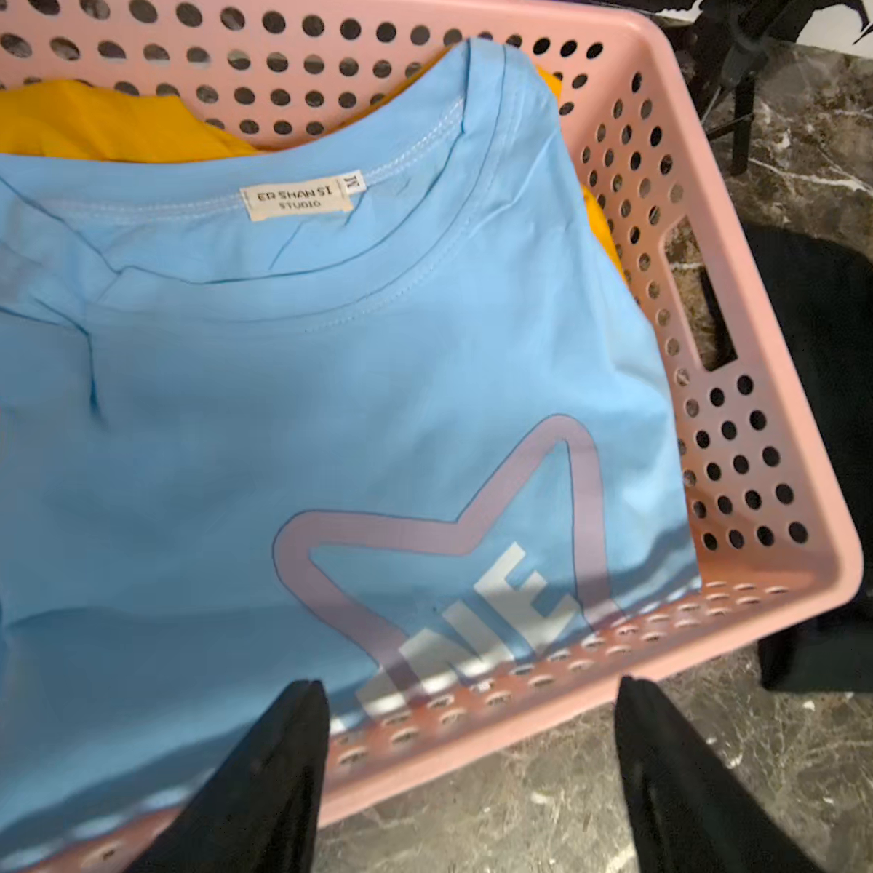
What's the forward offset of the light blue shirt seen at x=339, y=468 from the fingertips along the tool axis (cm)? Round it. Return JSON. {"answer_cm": 10}
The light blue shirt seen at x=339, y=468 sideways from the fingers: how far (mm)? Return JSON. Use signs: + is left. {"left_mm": 51}
